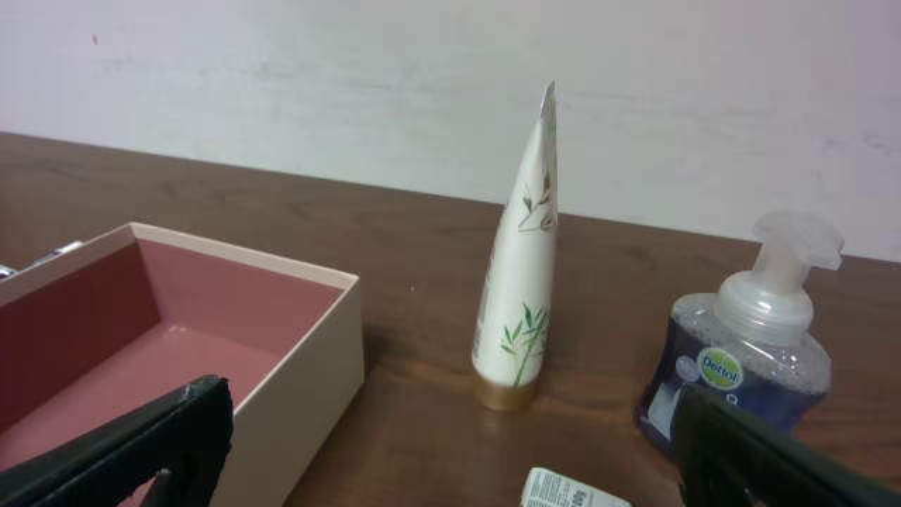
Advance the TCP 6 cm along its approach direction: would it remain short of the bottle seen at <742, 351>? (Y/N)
Y
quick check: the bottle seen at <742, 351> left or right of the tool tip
My answer: right.
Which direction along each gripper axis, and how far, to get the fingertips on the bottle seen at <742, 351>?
Go 15.3 cm right, 7.4 cm down and 12.2 cm forward.
